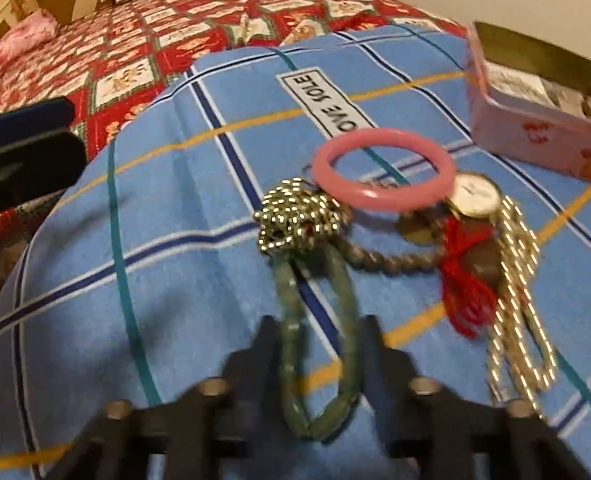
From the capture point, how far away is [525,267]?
12.4cm

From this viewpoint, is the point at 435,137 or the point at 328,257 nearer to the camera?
the point at 328,257

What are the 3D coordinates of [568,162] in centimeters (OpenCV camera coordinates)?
(18.3, -5.4, 15.7)

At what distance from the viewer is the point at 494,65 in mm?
244

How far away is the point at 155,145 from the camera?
19.8 cm

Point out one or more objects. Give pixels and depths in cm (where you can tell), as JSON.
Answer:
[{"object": "green bangle", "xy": [321, 338]}, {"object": "blue cloth", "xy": [165, 253], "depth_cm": 14.5}]

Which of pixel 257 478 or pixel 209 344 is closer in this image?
pixel 257 478

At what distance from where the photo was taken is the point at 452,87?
0.227 m

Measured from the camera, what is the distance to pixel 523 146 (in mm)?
166

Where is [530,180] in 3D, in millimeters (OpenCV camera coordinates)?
(148, -38, 164)

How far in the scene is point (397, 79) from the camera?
9.18 inches

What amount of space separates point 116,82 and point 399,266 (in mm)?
373

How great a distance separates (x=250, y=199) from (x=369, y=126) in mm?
97

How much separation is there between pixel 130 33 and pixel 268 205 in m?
0.679

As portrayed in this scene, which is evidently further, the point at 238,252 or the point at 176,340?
the point at 238,252

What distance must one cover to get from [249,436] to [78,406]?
9.3 centimetres

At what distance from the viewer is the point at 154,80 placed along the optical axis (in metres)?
0.302

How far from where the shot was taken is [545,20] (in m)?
0.725
